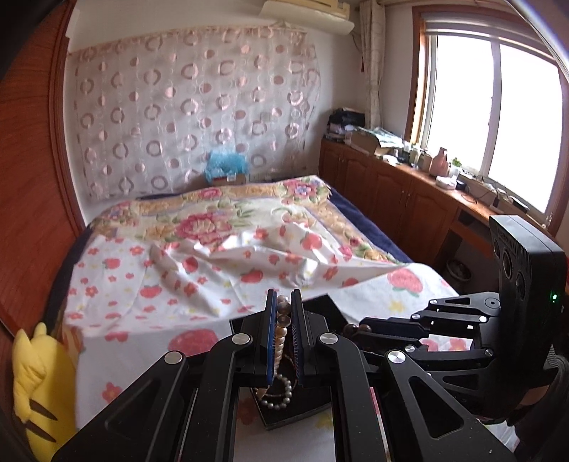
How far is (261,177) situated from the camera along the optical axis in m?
2.017

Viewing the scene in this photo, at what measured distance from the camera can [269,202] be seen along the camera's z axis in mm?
1204

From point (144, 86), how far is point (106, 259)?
1456mm

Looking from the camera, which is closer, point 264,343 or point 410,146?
point 264,343

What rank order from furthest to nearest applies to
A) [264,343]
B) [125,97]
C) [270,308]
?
[125,97]
[270,308]
[264,343]

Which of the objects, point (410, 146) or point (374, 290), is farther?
point (410, 146)

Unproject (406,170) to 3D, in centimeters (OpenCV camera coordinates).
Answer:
(87.0, -50.7, 132.1)

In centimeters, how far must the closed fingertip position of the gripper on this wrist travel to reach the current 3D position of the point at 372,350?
8.2

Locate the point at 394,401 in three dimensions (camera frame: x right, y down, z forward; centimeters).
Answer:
(3.5, 5.1, 5.0)

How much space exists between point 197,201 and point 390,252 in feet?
3.411

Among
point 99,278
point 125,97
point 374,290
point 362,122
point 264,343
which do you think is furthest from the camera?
point 362,122

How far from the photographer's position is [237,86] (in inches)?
58.17

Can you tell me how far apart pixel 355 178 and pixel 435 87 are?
47.67 inches

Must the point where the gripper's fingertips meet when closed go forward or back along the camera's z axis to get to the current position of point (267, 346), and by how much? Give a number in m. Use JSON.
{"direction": "back", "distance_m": 0.054}

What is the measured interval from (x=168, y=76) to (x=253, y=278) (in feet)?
5.644

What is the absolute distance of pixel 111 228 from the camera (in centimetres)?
82.1

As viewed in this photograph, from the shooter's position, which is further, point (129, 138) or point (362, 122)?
point (362, 122)

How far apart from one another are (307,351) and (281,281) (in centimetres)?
61.3

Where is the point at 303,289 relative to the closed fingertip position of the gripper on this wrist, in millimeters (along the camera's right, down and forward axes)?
(57, 105, 496)

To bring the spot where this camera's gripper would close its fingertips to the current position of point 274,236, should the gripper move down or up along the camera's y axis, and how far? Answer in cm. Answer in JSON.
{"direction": "up", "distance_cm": 5.6}

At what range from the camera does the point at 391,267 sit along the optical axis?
444 millimetres

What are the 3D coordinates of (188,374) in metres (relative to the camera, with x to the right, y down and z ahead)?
(-0.035, 0.048, 0.063)

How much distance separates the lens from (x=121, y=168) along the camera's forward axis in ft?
4.692

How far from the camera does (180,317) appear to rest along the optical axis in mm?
520

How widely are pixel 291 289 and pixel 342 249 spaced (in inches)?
14.56

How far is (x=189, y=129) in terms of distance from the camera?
1.545m

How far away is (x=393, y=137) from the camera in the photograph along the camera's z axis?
4.938 feet
